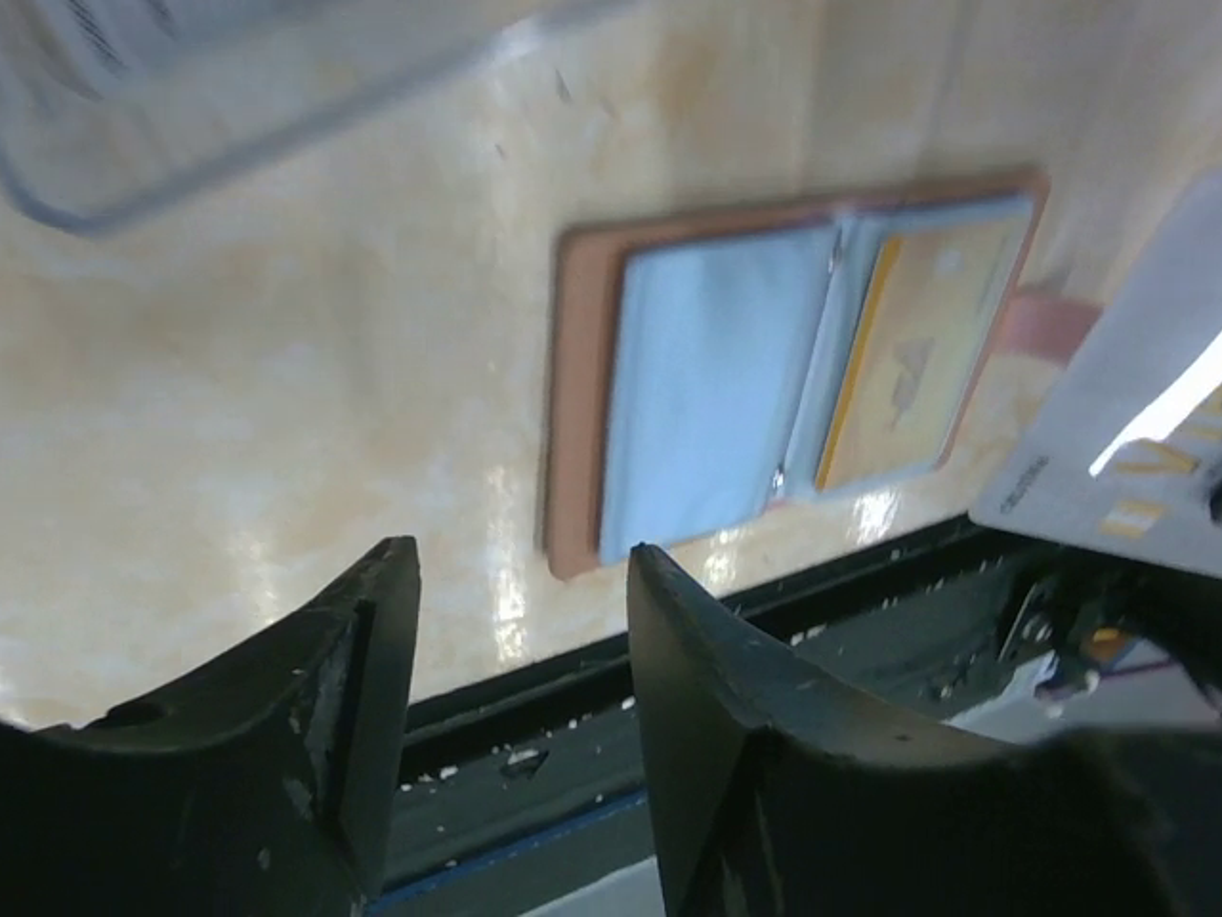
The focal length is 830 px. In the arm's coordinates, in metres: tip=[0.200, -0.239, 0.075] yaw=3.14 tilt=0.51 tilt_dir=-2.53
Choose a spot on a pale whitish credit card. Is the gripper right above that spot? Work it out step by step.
Pale whitish credit card: at (1129, 511)
Where the gripper would land: (404, 402)
Gap right in the picture ≈ 0.122 m
Gap up in the picture ≈ -0.002 m
Picture right, in the arm's axes = (cos(yaw), sin(yaw)) = (cos(3.14), sin(3.14)) = (-1.000, 0.002)
Picture up, in the arm's axes = (-sin(yaw), cos(yaw)) = (-0.002, -1.000)
Move = gap right × picture right + gap up × picture up = 0.122 × (-1.000, 0.002) + (-0.002) × (-0.002, -1.000) = (-0.122, 0.002) m
Target = tip + move = (0.200, -0.239) + (-0.122, 0.002) = (0.078, -0.237) m
Length of the move = √((-0.122)² + 0.002²) = 0.122 m
Lined up (within 0.02 m)? 0.122 ≥ 0.02, so no
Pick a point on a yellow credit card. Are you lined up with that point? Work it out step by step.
Yellow credit card: at (944, 268)
Where the gripper would land: (404, 402)
Gap right in the picture ≈ 0.168 m
Gap up in the picture ≈ 0.010 m
Picture right, in the arm's axes = (cos(yaw), sin(yaw)) = (cos(3.14), sin(3.14)) = (-1.000, 0.002)
Picture up, in the arm's axes = (-sin(yaw), cos(yaw)) = (-0.002, -1.000)
Move = gap right × picture right + gap up × picture up = 0.168 × (-1.000, 0.002) + 0.010 × (-0.002, -1.000) = (-0.168, -0.010) m
Target = tip + move = (0.200, -0.239) + (-0.168, -0.010) = (0.032, -0.249) m
Length of the move = √((-0.168)² + (-0.010)²) = 0.168 m
Lined up (within 0.02 m)? 0.168 ≥ 0.02, so no
